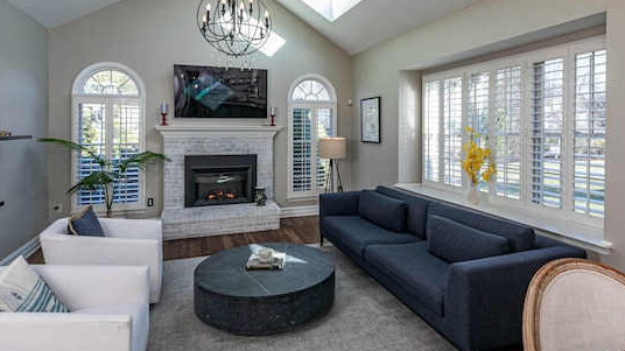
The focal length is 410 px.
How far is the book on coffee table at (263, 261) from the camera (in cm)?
343.9
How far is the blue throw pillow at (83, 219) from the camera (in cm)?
337.3
